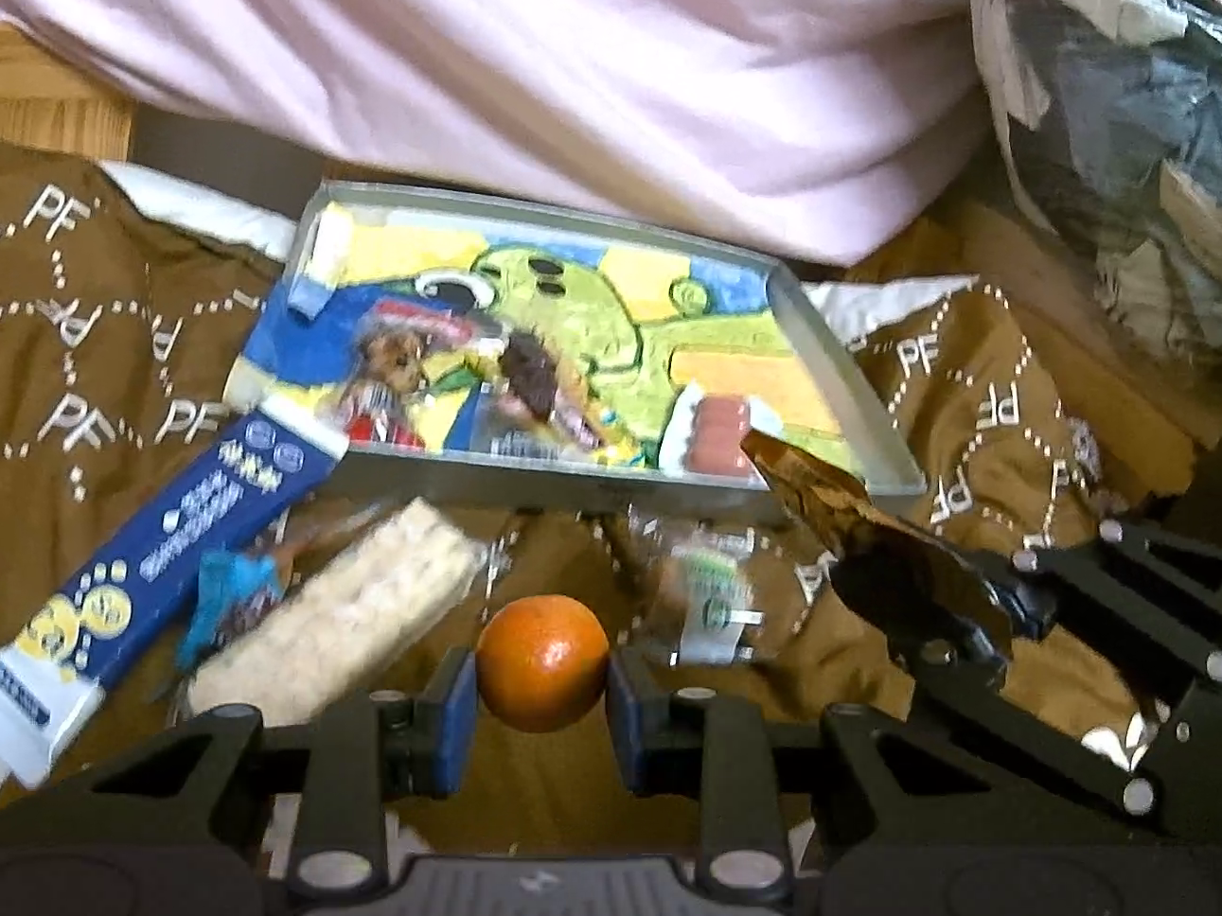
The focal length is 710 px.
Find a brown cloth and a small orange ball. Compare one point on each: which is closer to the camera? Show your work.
Brown cloth: at (7, 353), depth ≈ 24.3 cm
Small orange ball: at (543, 648), depth ≈ 14.9 cm
Compare the depths: 14.9 < 24.3
Answer: small orange ball
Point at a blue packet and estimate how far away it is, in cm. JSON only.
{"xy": [33, 691], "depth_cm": 16.7}
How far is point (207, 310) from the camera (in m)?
0.357
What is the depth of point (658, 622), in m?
0.288
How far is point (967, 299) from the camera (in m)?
0.417
